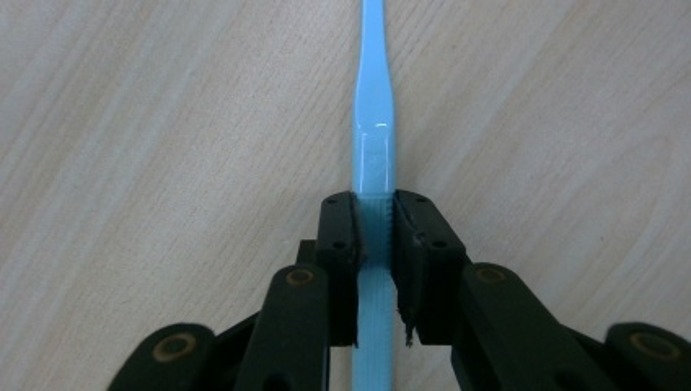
The estimated depth of the light blue toothbrush near column 374, row 129 from the camera is 0.098 meters.
The distance from the camera to the point at column 183, row 132 is 0.110 meters.
distance from the point at column 48, row 175 to the point at column 263, row 186 is roughly 0.069 meters
The point at column 147, row 188 appears at a camera distance of 0.112 meters.
The depth of the point at column 263, row 186 is 0.113 meters.
By my estimate, the point at column 79, row 220 is 0.114 meters from the camera.
